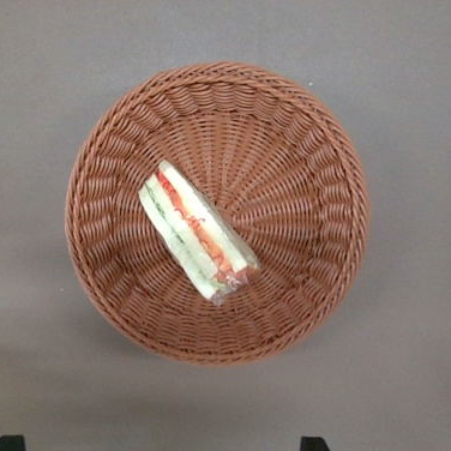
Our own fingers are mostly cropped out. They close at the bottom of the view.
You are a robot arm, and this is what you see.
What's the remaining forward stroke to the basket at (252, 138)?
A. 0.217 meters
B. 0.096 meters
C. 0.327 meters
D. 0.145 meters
C

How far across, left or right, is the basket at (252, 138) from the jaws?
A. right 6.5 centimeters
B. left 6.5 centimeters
A

